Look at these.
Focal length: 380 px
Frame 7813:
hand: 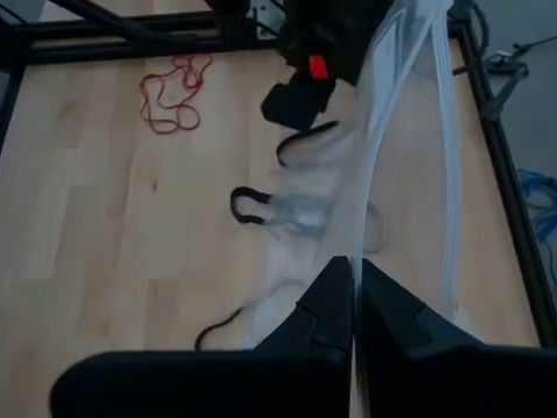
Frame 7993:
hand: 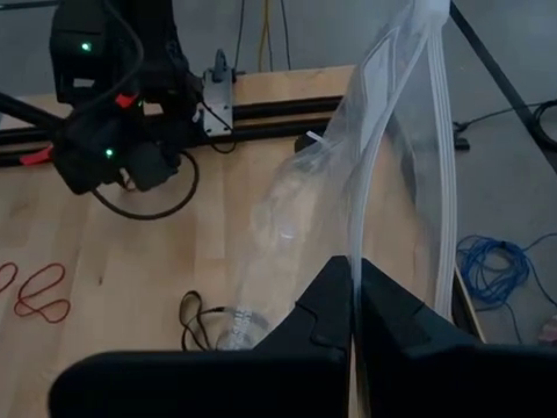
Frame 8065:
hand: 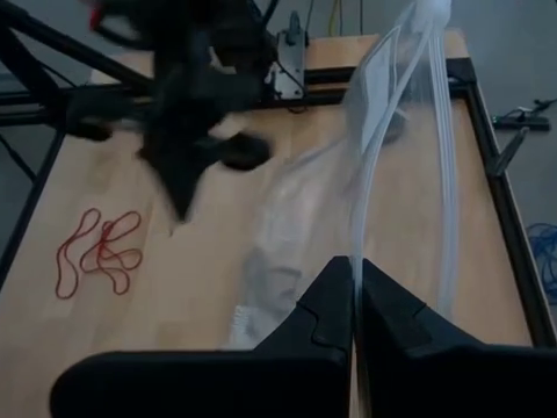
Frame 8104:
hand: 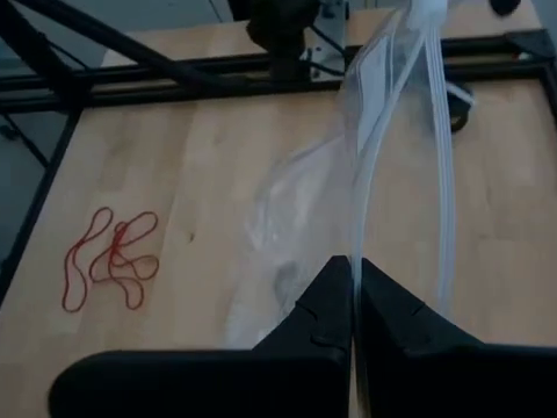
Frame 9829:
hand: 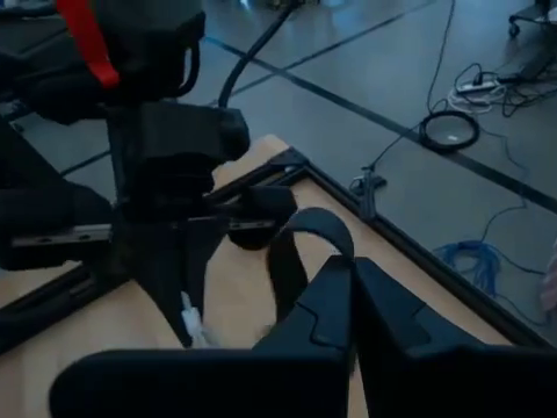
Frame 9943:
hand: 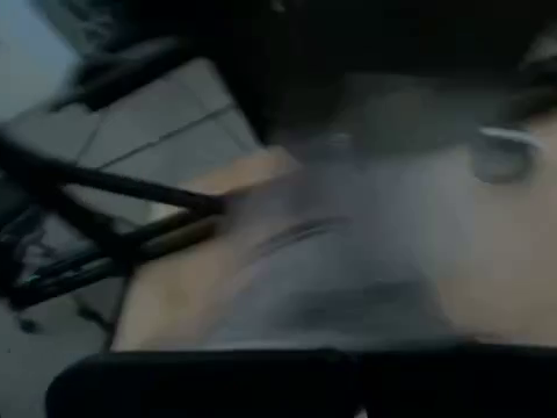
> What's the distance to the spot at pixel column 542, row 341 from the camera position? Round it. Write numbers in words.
thirty-one centimetres
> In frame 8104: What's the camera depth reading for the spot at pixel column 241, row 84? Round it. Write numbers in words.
sixty centimetres
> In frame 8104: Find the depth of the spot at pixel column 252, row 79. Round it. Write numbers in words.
sixty centimetres
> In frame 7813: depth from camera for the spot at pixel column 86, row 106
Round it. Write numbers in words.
sixty-two centimetres
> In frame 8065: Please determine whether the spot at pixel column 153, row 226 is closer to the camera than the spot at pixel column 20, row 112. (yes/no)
yes
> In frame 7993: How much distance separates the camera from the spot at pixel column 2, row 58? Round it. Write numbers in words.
two hundred fifteen centimetres
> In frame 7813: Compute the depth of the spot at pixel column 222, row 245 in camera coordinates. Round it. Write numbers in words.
fifty centimetres
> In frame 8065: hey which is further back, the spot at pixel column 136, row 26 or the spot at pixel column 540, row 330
the spot at pixel column 540, row 330
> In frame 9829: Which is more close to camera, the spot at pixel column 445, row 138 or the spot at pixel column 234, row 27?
the spot at pixel column 445, row 138
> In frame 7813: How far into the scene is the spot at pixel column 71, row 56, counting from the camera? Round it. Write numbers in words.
sixty-five centimetres
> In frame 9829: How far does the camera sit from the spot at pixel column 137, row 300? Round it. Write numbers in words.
fifty-nine centimetres
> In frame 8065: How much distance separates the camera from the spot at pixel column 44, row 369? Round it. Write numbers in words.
fifty-one centimetres
